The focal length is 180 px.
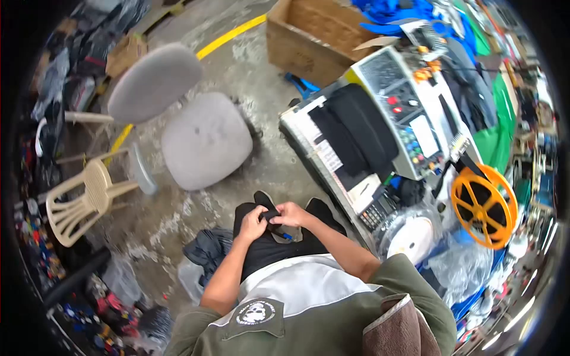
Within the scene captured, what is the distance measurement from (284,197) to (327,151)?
0.798m

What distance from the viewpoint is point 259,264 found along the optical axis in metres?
0.566

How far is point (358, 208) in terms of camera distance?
23.87 inches

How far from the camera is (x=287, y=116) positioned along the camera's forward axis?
1.751ft

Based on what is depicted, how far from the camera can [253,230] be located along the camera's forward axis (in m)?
0.589

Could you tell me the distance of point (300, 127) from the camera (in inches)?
21.47

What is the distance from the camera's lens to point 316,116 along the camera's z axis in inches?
21.48

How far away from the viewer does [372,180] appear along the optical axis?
0.598 metres

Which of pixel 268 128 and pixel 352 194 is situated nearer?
pixel 352 194

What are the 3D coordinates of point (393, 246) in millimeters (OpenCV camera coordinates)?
(382, 234, 563)

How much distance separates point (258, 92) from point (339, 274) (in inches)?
47.90

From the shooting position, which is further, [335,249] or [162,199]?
[162,199]

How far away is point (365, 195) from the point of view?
1.978 ft

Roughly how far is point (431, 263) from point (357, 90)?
0.743 m

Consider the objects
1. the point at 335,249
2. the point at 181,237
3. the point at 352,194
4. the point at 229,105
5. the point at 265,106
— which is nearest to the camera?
the point at 335,249

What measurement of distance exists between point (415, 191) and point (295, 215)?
45.2 centimetres

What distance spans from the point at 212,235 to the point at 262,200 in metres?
0.438

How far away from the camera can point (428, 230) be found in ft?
1.835

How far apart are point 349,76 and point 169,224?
1.663 metres

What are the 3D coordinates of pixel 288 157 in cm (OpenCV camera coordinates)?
(-0.7, -17.2, 126.4)

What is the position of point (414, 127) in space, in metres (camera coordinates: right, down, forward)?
(0.943, -0.419, 1.097)

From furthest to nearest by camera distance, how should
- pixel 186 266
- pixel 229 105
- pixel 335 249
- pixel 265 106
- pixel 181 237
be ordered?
pixel 181 237 > pixel 265 106 > pixel 186 266 > pixel 229 105 > pixel 335 249
